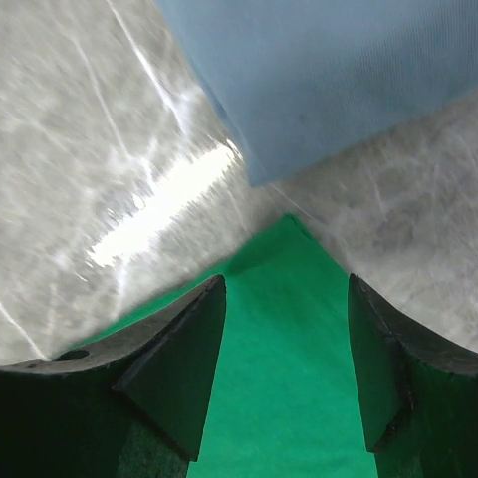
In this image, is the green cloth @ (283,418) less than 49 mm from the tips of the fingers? no
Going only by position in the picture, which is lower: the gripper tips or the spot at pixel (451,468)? the spot at pixel (451,468)
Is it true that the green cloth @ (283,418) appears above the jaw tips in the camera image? no
